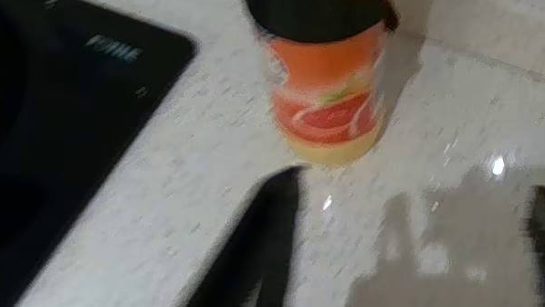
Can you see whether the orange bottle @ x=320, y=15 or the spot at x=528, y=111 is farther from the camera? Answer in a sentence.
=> Between the orange bottle @ x=320, y=15 and the spot at x=528, y=111, the greater distance from the camera belongs to the spot at x=528, y=111.
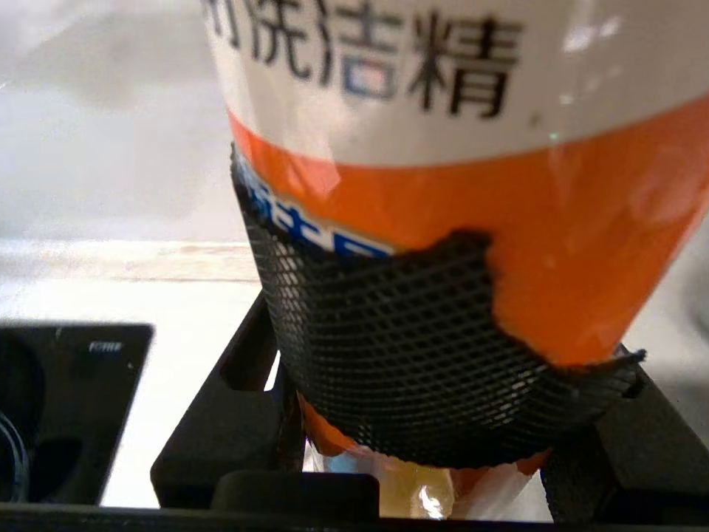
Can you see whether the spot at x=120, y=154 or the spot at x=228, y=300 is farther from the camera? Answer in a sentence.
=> Between the spot at x=120, y=154 and the spot at x=228, y=300, the greater distance from the camera belongs to the spot at x=228, y=300.
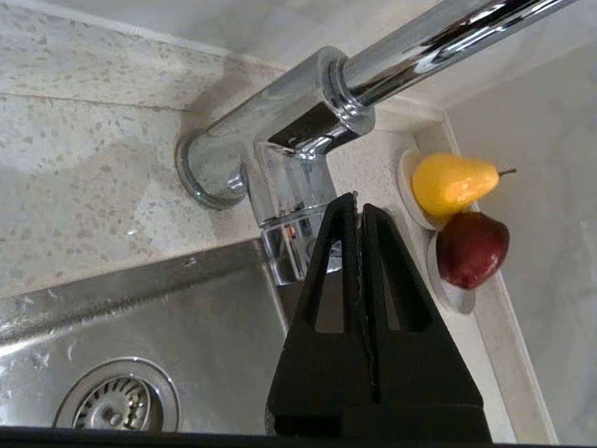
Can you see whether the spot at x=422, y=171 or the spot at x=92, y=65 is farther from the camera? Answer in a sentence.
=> Between the spot at x=422, y=171 and the spot at x=92, y=65, the greater distance from the camera belongs to the spot at x=422, y=171.
